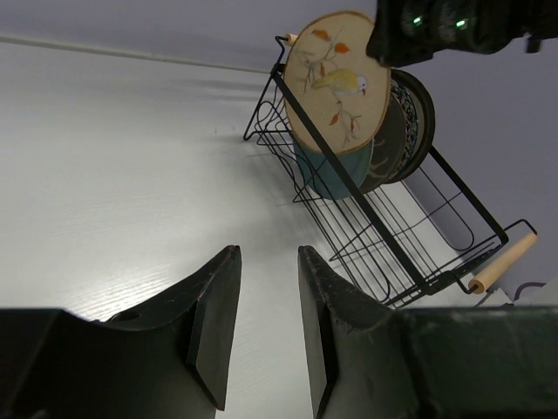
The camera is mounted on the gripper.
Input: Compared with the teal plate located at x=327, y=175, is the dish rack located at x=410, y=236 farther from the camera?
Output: Yes.
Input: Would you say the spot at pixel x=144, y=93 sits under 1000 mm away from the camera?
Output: Yes.
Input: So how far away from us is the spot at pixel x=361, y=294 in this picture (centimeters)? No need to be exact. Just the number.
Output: 9
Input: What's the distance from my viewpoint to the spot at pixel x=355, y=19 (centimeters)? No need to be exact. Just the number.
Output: 45
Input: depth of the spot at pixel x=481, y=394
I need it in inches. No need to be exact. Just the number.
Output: 1
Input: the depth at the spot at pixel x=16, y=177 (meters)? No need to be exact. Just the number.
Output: 0.40
